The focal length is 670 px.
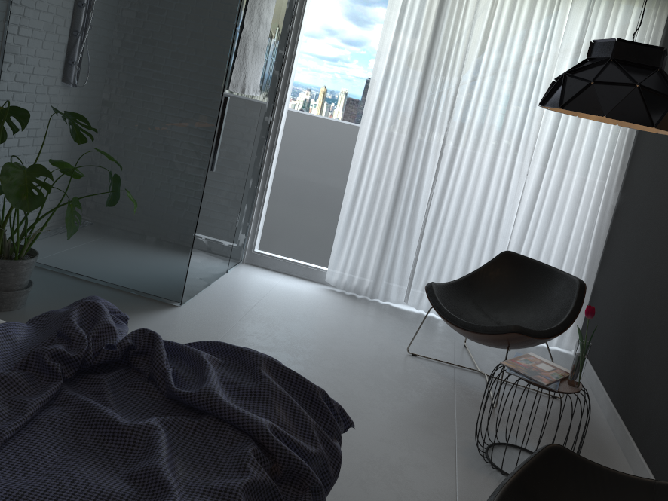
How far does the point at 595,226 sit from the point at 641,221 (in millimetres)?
661

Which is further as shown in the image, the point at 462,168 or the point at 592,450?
the point at 462,168

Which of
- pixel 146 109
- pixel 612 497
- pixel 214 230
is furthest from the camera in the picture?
pixel 214 230

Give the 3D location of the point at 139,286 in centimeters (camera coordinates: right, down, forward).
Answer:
(-116, 21, 403)

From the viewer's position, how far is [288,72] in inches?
189

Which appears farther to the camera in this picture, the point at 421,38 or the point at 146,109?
the point at 421,38

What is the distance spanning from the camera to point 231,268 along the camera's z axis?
490cm

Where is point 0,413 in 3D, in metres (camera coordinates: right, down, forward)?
(-0.80, 0.39, 1.65)

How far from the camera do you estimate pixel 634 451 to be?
3.31 m

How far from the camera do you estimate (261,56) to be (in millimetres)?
4195

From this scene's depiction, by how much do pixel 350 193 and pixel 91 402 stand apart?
3.34 metres

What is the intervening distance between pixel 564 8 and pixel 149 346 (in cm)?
368

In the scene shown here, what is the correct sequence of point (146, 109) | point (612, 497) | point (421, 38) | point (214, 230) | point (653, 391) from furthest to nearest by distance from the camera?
point (421, 38), point (214, 230), point (146, 109), point (653, 391), point (612, 497)

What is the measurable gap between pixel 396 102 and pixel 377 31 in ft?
1.83

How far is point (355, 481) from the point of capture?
8.81 ft

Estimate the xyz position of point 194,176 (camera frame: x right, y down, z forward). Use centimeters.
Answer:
(-81, -43, 384)

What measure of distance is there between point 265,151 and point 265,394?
10.8 ft

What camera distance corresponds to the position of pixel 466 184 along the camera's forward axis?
466cm

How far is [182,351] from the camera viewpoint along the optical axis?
6.60 feet

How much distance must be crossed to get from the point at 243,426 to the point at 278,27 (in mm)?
3381

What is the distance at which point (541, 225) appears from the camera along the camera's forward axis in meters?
4.68

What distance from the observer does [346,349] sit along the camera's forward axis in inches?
156

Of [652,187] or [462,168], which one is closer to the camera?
[652,187]
